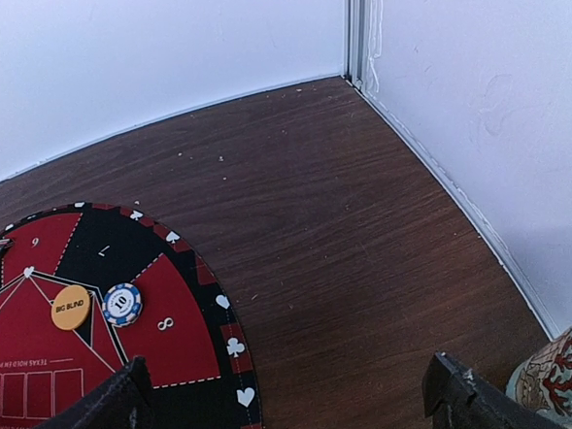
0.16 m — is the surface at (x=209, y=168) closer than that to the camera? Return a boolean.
False
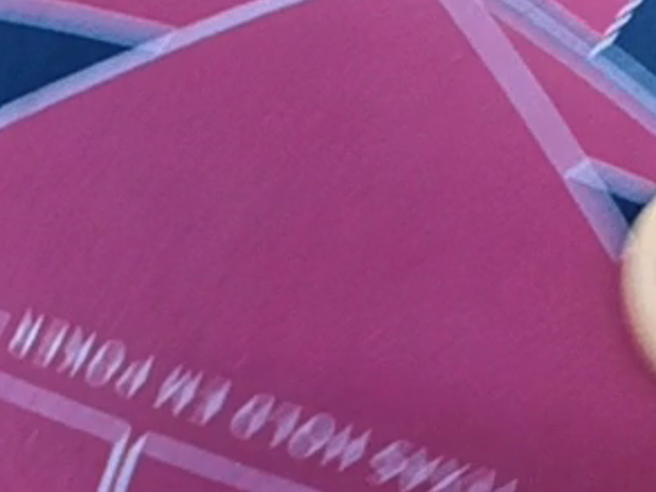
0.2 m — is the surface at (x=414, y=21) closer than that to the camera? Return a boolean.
True
